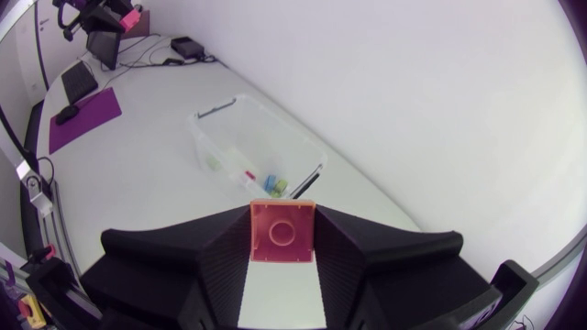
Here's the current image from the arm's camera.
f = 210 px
depth to pixel (326, 159) (millimetres): 447
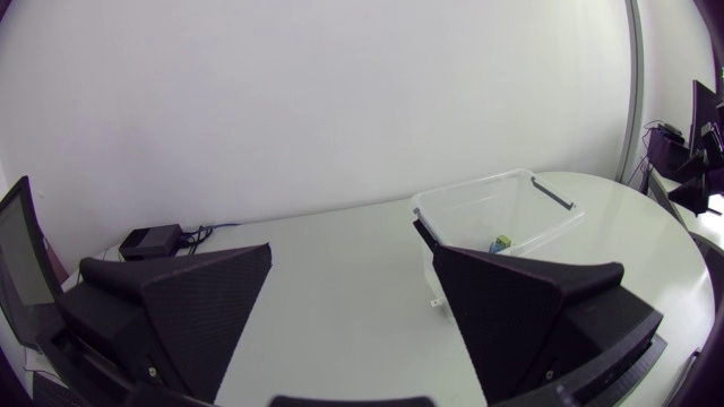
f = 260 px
depth to the container near (497, 209) (millimetres): 472
